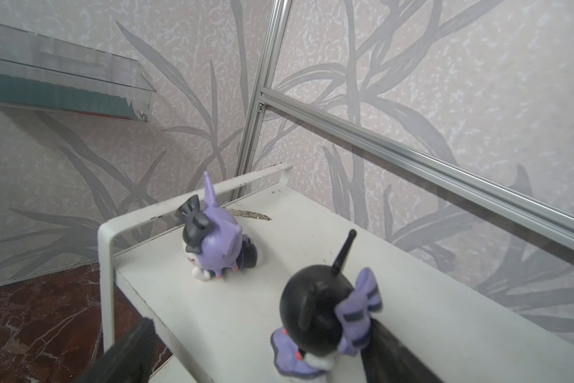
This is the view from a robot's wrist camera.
To swap the places of the purple bow at (x=364, y=300) and the purple figurine at (x=217, y=246), which way in the image must the purple figurine at (x=217, y=246) move, right or left?
1) right 2) left
1
In an unmirrored copy of the camera image, which side of the purple figurine at (x=217, y=246) would the purple bow at (x=364, y=300) appear on: left or right?
1) right 2) left
1
